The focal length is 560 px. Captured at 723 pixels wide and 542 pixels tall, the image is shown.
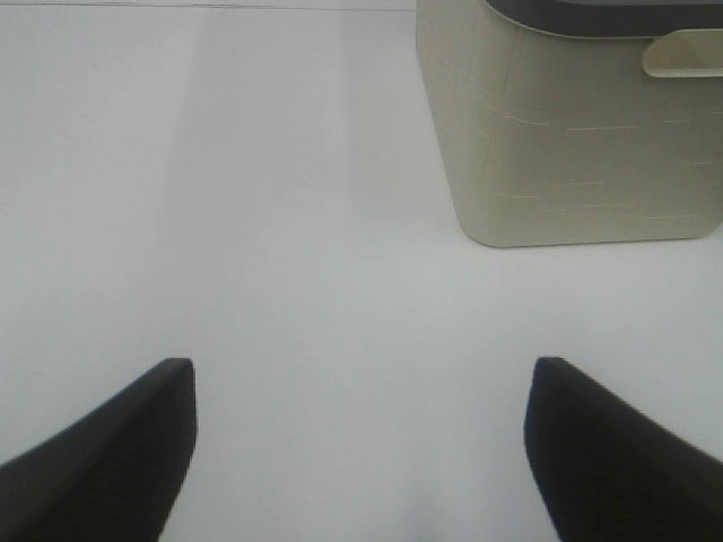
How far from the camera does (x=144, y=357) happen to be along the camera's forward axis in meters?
0.379

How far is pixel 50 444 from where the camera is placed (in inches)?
3.19

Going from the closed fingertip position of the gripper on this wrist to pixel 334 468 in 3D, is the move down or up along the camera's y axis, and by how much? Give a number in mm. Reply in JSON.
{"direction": "down", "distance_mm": 99}

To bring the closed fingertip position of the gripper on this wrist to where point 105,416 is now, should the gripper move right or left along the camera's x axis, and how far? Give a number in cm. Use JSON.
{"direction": "left", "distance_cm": 4.1}

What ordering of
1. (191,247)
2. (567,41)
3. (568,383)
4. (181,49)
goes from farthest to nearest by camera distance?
(181,49), (191,247), (567,41), (568,383)

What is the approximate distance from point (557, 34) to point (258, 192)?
0.873 ft

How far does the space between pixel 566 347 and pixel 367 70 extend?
0.352m

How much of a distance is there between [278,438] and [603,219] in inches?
11.32

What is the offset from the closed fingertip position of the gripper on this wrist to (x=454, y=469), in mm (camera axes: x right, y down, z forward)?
(56, 100, 222)

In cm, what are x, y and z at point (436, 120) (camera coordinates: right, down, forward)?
(7.0, -12.3, 52.9)

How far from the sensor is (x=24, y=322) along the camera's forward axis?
0.392m

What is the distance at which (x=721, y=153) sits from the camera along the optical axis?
386 millimetres

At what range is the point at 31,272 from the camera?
417mm

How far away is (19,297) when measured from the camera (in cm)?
40.4

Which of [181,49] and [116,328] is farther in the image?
[181,49]

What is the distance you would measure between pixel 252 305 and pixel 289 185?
12.3cm

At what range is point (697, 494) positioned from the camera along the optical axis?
0.071 m

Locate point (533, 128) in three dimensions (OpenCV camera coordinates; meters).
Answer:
(0.109, -0.078, 0.359)

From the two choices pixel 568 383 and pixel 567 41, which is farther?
pixel 567 41

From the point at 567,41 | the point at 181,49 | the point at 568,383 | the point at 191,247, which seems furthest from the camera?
the point at 181,49

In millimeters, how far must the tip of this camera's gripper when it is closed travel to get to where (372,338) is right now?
276

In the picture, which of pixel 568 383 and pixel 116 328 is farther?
pixel 116 328

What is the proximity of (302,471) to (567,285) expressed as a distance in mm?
238

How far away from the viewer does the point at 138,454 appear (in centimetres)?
9.2

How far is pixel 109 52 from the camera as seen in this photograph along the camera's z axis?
0.594 metres

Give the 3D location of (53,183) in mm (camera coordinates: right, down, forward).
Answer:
(-256, -57, 474)

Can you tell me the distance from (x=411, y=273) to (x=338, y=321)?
7.0 centimetres
